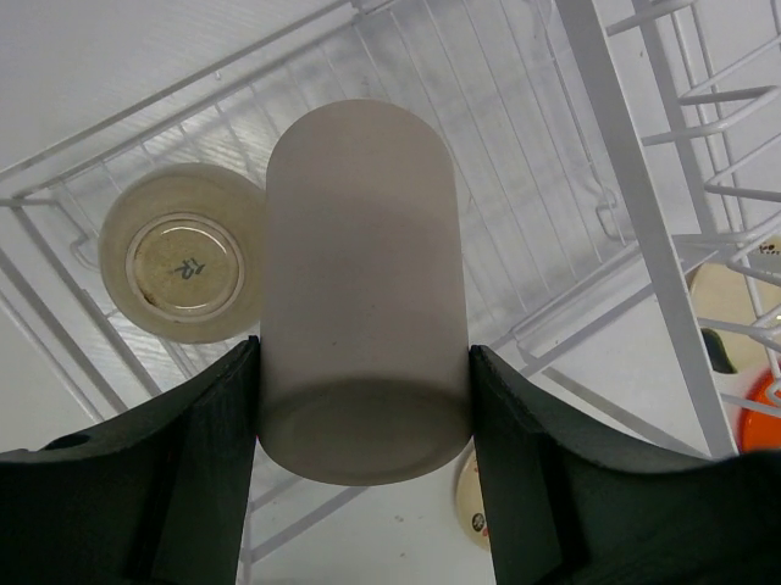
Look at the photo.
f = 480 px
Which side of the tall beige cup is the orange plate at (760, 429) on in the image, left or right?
right
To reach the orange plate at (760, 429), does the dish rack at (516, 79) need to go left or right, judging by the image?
right
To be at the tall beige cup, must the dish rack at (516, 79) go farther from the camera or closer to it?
closer
